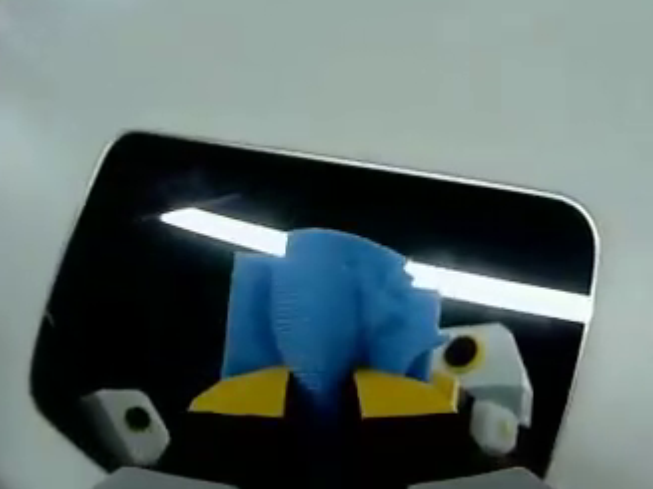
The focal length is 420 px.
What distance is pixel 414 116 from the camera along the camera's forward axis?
156mm

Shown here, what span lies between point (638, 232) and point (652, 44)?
3.51 inches

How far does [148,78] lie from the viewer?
0.698ft

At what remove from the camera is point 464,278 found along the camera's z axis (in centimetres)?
13.2

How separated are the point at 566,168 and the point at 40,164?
292 mm

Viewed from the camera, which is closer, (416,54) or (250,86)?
(416,54)

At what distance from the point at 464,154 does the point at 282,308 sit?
0.282ft

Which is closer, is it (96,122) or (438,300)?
(438,300)

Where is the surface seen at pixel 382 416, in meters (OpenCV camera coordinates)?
(0.013, 0.038, 0.088)

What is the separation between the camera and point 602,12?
0.140 m

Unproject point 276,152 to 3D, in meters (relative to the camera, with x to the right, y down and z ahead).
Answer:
(-0.020, -0.037, 0.165)

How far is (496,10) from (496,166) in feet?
0.257

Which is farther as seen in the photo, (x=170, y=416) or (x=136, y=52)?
(x=136, y=52)

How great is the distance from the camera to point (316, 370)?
10.8cm

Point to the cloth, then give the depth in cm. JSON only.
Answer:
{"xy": [328, 294], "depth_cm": 11.5}

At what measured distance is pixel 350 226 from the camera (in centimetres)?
14.8

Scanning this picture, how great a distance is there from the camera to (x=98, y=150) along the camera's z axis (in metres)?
0.210

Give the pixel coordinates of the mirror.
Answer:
[146, 274]

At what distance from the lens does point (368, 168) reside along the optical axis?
0.151 meters
